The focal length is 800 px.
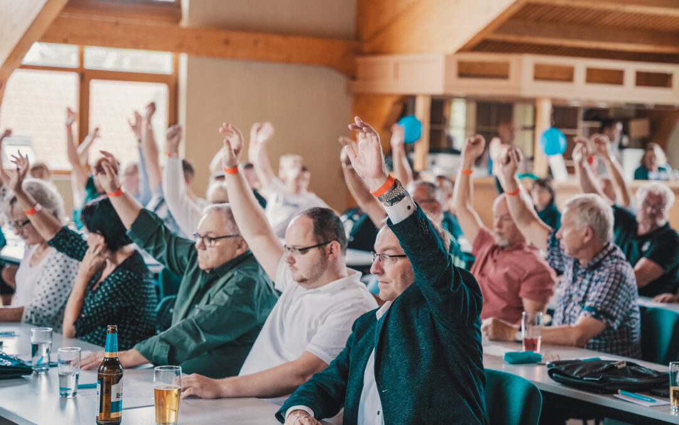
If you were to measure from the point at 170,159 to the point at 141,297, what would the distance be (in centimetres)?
144

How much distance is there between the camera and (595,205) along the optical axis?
3.75 m

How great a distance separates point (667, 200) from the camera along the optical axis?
5.54 m

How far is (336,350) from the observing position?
2764 mm

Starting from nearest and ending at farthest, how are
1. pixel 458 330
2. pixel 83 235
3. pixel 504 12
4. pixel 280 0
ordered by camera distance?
pixel 458 330
pixel 83 235
pixel 504 12
pixel 280 0

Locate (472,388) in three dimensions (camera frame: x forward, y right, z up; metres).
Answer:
(2.25, 0.38, -0.50)

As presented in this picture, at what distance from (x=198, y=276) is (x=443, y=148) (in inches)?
303

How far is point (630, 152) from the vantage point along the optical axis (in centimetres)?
1192

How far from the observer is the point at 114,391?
224cm

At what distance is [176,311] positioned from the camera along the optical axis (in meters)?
3.56

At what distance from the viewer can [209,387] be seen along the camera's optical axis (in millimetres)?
2562

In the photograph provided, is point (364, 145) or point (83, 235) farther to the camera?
point (83, 235)

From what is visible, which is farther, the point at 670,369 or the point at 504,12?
the point at 504,12

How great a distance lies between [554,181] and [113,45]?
592cm

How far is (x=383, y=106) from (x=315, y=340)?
29.6 ft

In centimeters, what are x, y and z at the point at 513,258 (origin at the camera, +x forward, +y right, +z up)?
(427, 93, -25)

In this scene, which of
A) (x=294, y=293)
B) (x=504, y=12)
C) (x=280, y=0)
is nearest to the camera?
(x=294, y=293)

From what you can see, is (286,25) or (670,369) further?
(286,25)

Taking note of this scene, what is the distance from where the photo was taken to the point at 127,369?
2984 mm

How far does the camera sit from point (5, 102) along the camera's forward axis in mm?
10141

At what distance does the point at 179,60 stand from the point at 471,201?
7062mm

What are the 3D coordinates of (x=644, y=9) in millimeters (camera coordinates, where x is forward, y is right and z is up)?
(10320, 3948, 2624)

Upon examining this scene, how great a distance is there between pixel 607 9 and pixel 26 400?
33.1 ft
